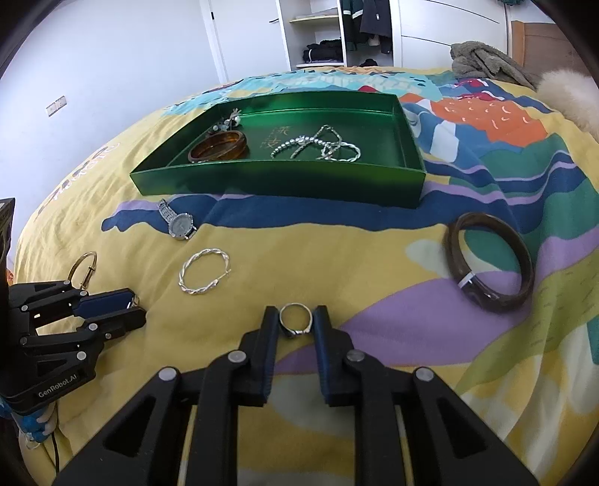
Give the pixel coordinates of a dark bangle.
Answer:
[490, 262]

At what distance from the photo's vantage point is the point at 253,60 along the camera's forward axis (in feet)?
5.492

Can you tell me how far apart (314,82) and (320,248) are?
0.496 m

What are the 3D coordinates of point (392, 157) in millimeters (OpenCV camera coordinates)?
(94, -92, 197)

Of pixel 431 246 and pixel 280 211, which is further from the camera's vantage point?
pixel 280 211

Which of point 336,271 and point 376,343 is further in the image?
point 336,271

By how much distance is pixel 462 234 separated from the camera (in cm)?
12.3

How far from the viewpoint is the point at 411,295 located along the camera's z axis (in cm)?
10.8

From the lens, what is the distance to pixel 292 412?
0.081 m

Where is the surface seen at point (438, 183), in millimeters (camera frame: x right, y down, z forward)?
(113, -54, 152)

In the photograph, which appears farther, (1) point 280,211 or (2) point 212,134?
(2) point 212,134

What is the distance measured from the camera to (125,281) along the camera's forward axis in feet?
0.503

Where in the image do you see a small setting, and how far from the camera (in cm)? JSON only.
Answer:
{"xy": [296, 320], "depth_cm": 11.3}

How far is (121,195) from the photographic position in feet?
0.833

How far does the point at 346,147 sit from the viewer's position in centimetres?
21.6

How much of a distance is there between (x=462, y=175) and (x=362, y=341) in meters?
0.169

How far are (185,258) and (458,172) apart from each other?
0.788ft

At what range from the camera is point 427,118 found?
0.215 m

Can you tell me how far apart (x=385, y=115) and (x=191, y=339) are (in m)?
0.345
